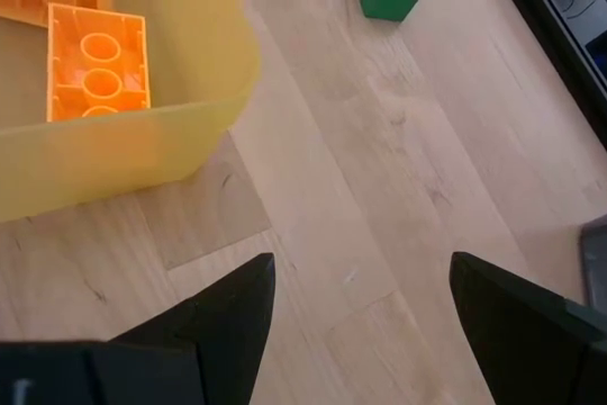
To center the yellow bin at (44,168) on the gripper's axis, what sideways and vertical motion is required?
Move 3.3 inches to the left and 1.3 inches up.
